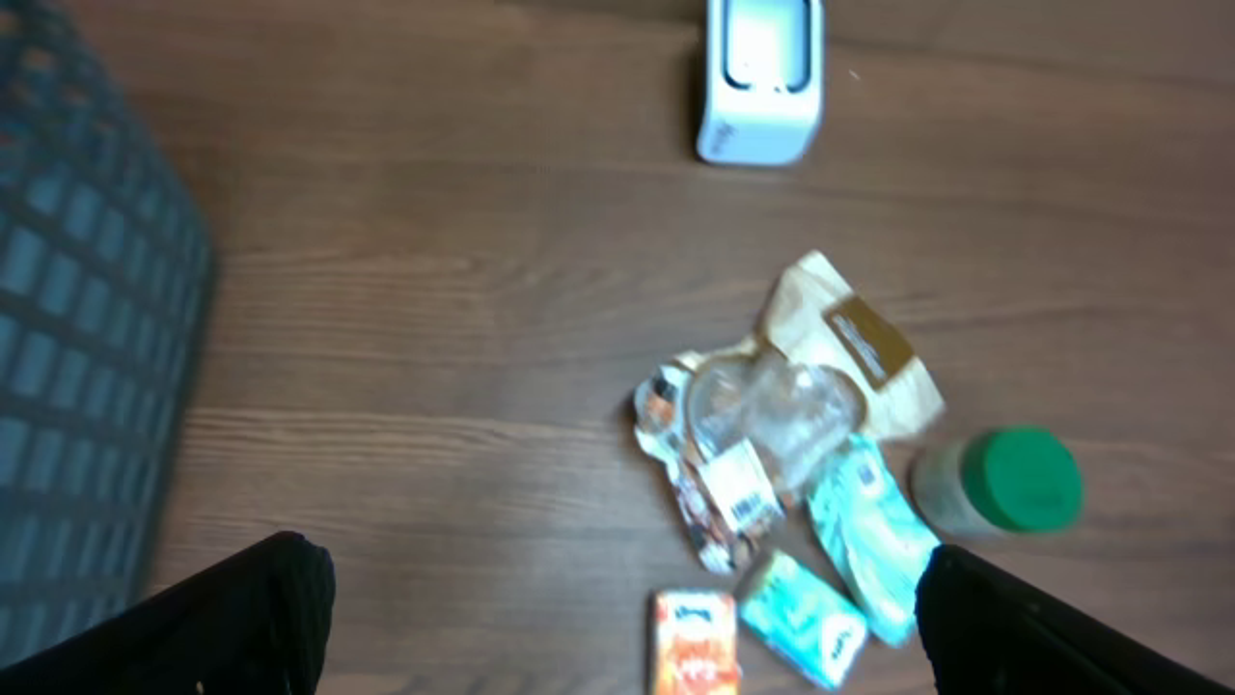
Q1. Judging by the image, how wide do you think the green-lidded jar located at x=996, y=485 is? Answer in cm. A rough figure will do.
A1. 6 centimetres.

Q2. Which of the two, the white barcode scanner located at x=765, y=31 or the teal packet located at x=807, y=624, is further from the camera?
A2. The white barcode scanner.

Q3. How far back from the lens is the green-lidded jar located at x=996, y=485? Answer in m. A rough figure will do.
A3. 0.38 metres.

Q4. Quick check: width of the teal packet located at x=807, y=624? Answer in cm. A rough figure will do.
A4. 5 centimetres.

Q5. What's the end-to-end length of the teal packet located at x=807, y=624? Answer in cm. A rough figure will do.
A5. 8 centimetres.

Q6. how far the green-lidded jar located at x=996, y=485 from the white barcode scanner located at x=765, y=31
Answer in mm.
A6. 361 millimetres.

